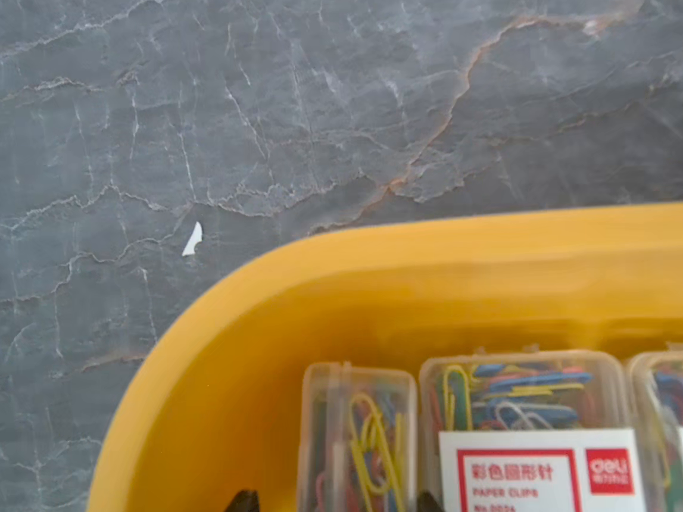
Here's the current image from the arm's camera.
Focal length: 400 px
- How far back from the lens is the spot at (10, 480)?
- Around 5.7 inches.
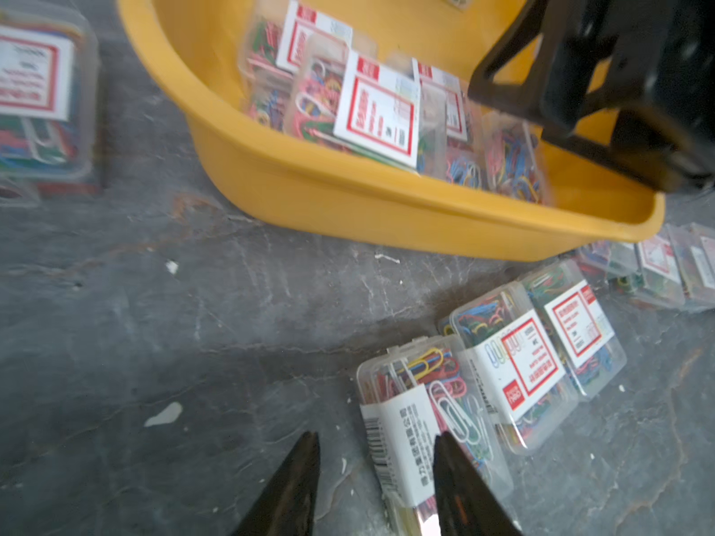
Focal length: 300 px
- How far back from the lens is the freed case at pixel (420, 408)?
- Around 4.8 inches.
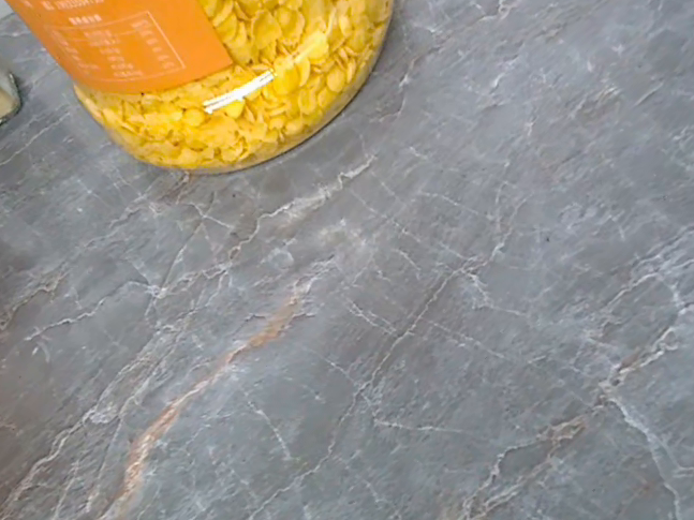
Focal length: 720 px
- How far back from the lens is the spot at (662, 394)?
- Around 7.5 inches.
